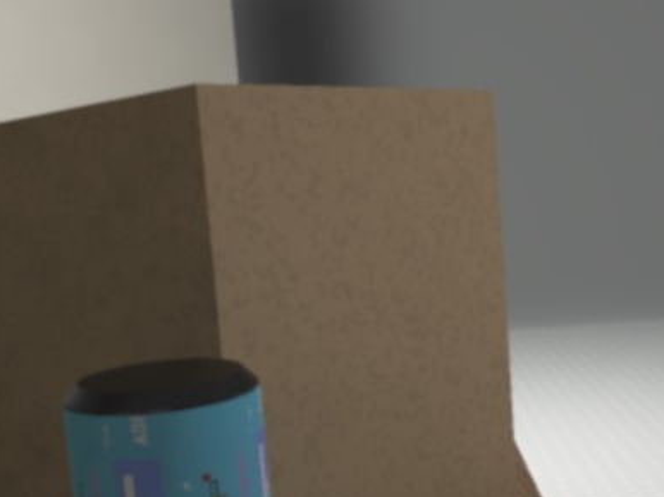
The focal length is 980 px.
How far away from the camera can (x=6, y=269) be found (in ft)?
1.45

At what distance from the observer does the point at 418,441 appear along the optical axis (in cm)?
44.6

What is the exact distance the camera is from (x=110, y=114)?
0.38 meters

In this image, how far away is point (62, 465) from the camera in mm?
429

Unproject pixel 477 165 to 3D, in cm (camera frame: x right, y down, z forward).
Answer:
(7.1, -4.0, 48.7)

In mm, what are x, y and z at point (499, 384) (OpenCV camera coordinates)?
(85, 69, 501)

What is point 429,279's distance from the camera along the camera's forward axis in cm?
45.4

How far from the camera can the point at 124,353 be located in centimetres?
39.1

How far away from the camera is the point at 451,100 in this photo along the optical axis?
0.47 meters

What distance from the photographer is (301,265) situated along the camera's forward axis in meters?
0.39

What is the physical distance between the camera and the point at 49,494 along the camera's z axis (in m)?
0.44
